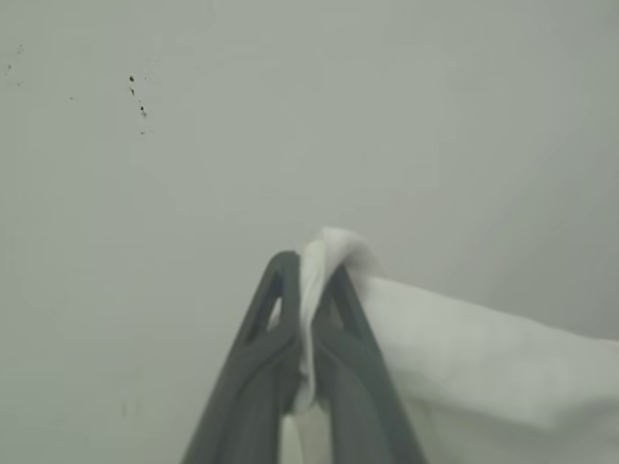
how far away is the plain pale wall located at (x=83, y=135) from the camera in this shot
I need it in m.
0.405 metres
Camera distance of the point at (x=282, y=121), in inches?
18.2 inches
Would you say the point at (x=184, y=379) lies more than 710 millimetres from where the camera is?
no
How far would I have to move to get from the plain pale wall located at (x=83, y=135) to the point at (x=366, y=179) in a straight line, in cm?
26.2 centimetres
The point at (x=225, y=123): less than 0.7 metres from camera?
yes
